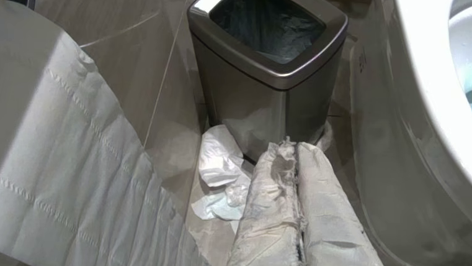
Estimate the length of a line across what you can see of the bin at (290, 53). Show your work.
True size ≈ 25.2 cm
Edge pixels: (200, 74), (343, 42)
Size in the image = √((343 - 200)² + (74 - 42)²) = 147 px
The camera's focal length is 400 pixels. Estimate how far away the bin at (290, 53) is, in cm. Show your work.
Depth = focal length · true size / size in the image = 400 · 25.2 / 147 = 68.6 cm
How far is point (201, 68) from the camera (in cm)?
69.9
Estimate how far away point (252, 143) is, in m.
0.79
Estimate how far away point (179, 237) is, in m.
0.36
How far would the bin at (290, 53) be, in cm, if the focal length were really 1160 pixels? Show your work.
Depth = focal length · true size / size in the image = 1160 · 25.2 / 147 = 198.9 cm
